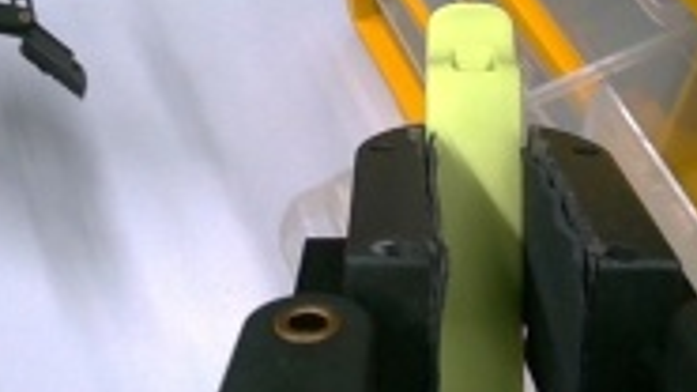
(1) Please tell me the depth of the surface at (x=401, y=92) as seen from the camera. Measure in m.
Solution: 0.500 m
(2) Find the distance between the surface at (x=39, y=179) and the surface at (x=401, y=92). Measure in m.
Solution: 0.234 m
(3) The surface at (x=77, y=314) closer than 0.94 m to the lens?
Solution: yes
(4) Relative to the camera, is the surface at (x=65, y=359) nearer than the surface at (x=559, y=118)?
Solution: no
